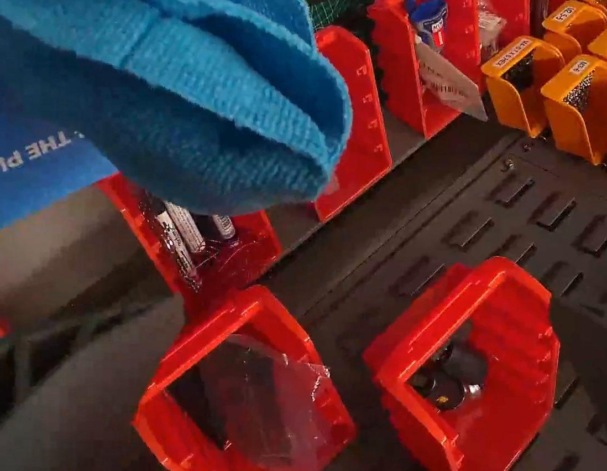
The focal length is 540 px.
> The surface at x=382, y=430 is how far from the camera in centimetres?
42 cm
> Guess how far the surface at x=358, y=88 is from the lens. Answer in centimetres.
50 cm
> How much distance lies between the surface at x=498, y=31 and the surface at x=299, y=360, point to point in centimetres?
47 cm
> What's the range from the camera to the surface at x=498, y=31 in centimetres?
59 cm
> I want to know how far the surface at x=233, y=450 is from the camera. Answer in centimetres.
42 cm
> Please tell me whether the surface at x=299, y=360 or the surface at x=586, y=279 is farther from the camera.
the surface at x=586, y=279
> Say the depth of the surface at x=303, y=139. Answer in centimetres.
12 cm
